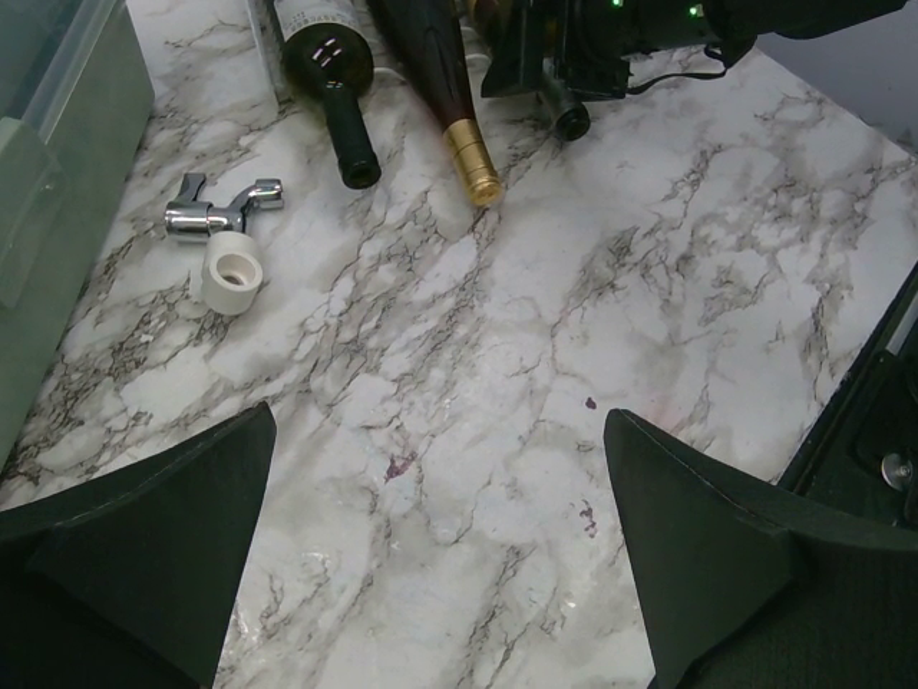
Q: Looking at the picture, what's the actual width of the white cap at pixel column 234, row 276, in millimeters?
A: 36 millimeters
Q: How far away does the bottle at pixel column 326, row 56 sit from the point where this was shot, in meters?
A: 0.422 meters
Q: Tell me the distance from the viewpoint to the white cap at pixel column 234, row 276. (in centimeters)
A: 37.5 centimeters
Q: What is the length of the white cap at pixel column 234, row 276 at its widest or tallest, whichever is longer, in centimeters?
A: 5.7 centimeters
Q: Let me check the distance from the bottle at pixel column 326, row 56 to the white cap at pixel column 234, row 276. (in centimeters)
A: 18.6 centimeters
